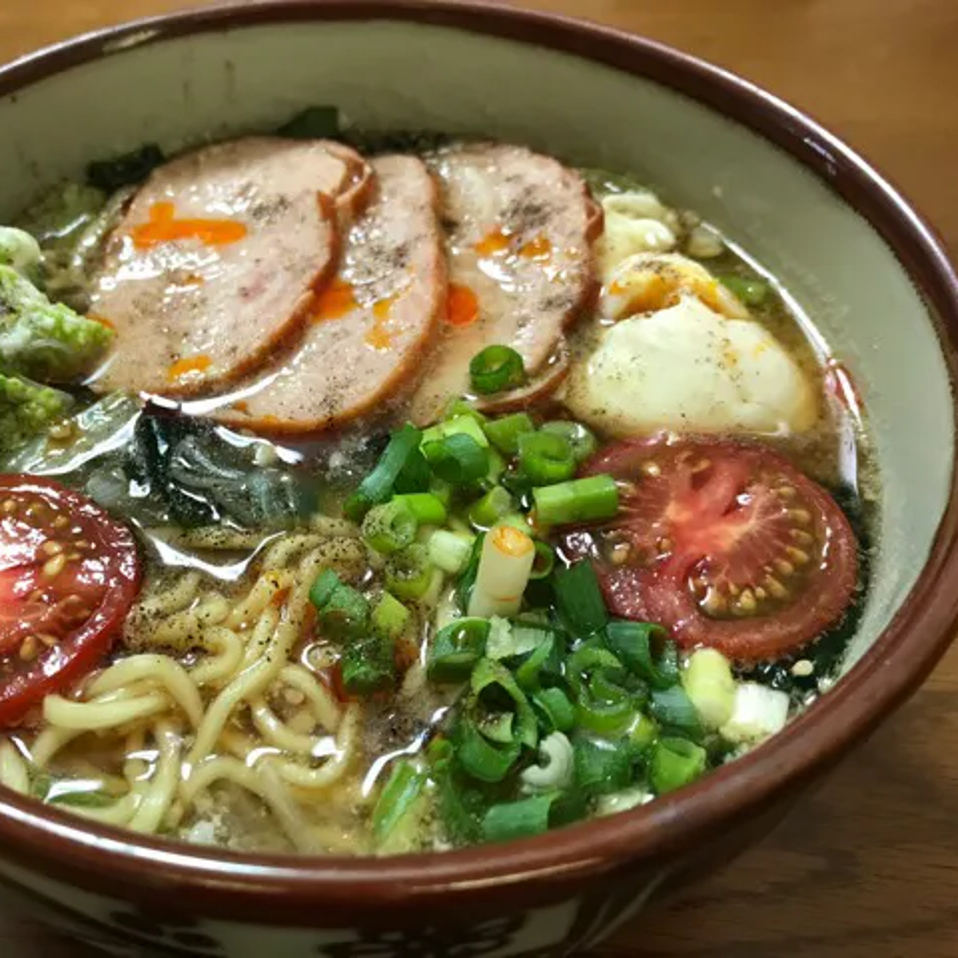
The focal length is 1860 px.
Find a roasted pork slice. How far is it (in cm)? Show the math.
Location: (507, 266)
Opposite edges: (481, 406), (531, 150)
Size in the image = √((531 − 481)² + (406 − 150)²) = 261 px
True size ≈ 5.2 cm
Distance = focal length × true size / size in the image = 1860 × 5.2 / 261 = 37.1 cm
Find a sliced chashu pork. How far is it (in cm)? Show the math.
Location: (222, 260)
Opposite edges: (98, 386), (338, 144)
Size in the image = √((338 − 98)² + (386 − 144)²) = 341 px
True size ≈ 6.8 cm
Distance = focal length × true size / size in the image = 1860 × 6.8 / 341 = 37.1 cm
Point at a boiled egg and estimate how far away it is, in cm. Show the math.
Location: (689, 376)
Opposite edges: (571, 370), (811, 384)
Size in the image = √((811 − 571)² + (384 − 370)²) = 240 px
True size ≈ 4.5 cm
Distance = focal length × true size / size in the image = 1860 × 4.5 / 240 = 34.9 cm
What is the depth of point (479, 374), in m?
0.35
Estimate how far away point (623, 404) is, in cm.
34.6
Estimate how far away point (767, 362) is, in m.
0.35
